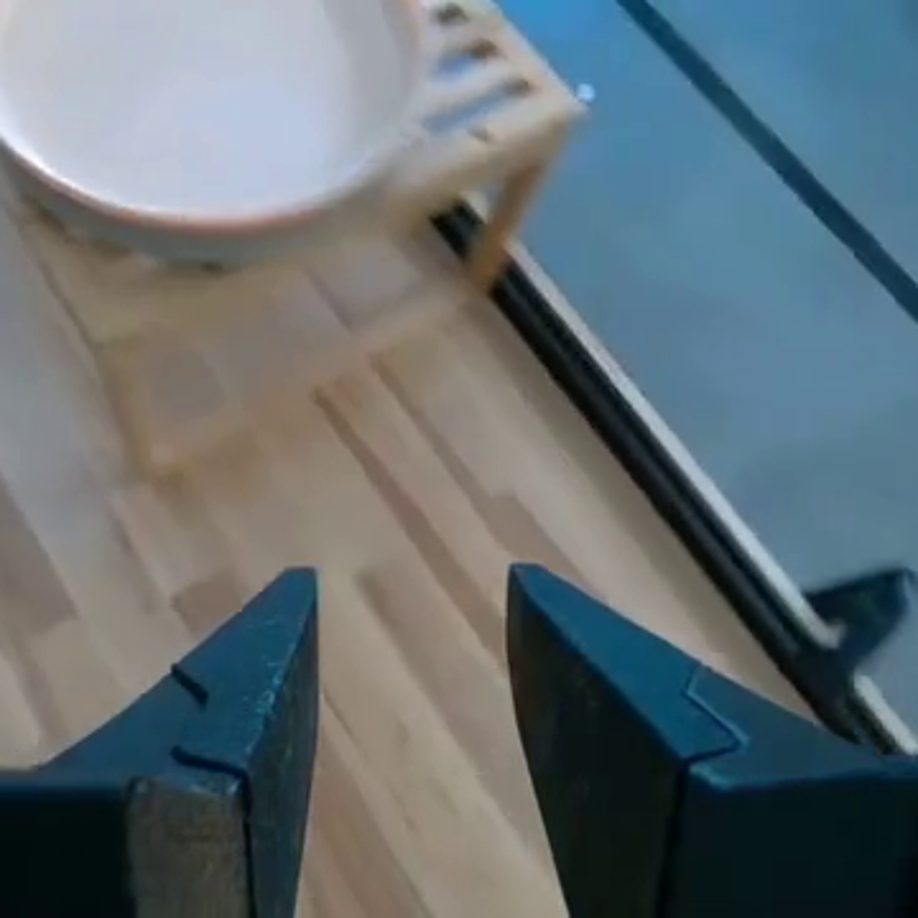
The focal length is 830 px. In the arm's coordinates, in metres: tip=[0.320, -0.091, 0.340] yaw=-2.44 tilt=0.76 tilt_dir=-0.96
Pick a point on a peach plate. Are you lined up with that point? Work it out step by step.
Peach plate: at (187, 108)
Going straight down, the gripper lands at: (298, 751)
Gap right in the picture: about -0.060 m
Gap up in the picture: about 0.235 m
Picture right, in the arm's axes = (cos(yaw), sin(yaw)) = (cos(-2.44), sin(-2.44)) = (-0.764, -0.645)
Picture up, in the arm's axes = (-sin(yaw), cos(yaw)) = (0.645, -0.764)
Move = gap right * picture right + gap up * picture up = -0.060 * (-0.764, -0.645) + 0.235 * (0.645, -0.764) = (0.197, -0.141) m
Target = tip + move = (0.320, -0.091) + (0.197, -0.141) = (0.517, -0.232) m
Distance to move = sqrt(0.197^2 + (-0.141)^2) = 0.242 m
Lined up (within 0.02 m)? 0.242 >= 0.02, so no
